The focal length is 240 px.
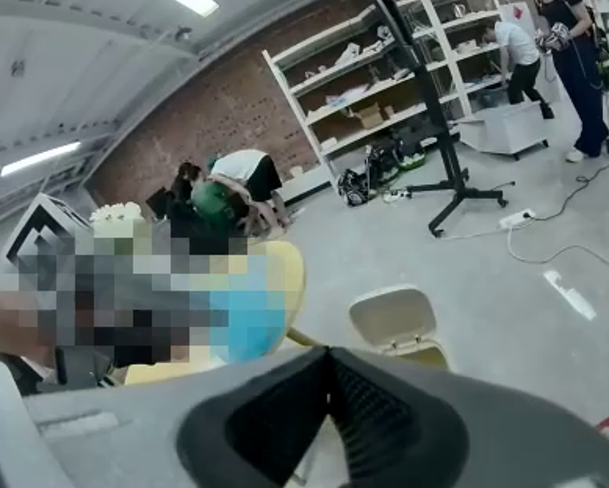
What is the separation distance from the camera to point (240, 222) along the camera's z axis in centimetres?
312.7

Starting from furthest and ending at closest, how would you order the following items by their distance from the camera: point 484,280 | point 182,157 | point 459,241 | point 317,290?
point 182,157
point 317,290
point 459,241
point 484,280

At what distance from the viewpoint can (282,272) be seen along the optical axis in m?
0.554

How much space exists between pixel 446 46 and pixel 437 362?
3225mm

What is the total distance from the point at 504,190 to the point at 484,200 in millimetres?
201

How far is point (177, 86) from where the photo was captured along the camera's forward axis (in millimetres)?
2984

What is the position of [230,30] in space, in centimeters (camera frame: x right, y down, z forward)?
(-110.0, -295.0, 255.8)

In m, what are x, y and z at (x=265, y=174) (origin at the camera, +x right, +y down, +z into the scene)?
(-0.451, -0.786, 2.617)

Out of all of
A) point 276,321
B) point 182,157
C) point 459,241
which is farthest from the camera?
point 182,157

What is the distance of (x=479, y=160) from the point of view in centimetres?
189.5

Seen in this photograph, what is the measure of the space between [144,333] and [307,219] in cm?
275.9

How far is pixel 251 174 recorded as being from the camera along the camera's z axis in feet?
8.332

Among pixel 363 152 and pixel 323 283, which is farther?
pixel 363 152

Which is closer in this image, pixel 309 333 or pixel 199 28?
pixel 309 333

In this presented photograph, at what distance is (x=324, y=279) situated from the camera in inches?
67.85

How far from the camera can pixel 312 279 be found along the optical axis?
181.1 cm

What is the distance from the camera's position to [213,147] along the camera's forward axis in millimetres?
3496

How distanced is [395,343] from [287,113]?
3.415 metres

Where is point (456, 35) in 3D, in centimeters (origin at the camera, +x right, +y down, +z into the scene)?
(201.4, -286.0, 216.1)

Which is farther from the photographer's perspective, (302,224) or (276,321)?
(302,224)

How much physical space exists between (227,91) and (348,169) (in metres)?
2.250

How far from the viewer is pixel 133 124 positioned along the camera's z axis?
3311 mm

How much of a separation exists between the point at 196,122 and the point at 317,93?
6.293 feet
